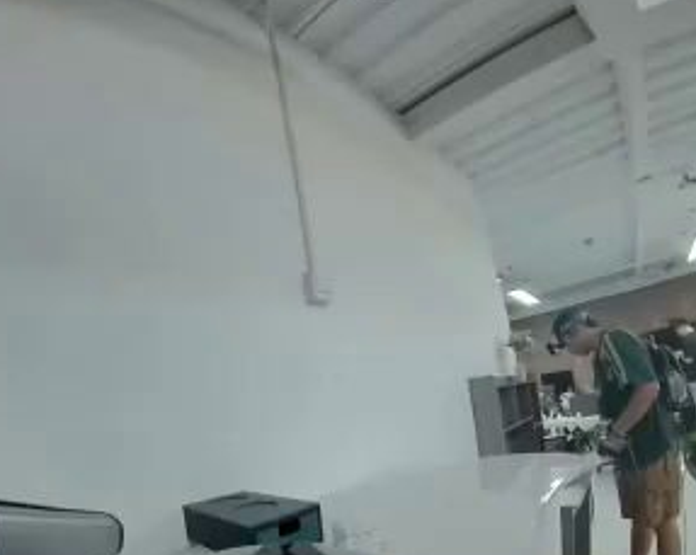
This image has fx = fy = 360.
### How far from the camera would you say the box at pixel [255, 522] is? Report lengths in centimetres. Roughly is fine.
Estimated at 46 cm.

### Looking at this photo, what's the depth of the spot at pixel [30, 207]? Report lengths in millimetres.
The spot at pixel [30, 207] sits about 565 mm away.

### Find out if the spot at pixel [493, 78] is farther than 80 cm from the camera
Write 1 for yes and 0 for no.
1

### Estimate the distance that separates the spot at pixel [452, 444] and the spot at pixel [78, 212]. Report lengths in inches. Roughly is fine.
Estimated: 58 in.

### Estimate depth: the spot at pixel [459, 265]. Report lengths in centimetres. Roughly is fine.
201 cm, roughly.

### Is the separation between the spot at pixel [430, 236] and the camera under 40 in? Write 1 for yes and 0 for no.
0

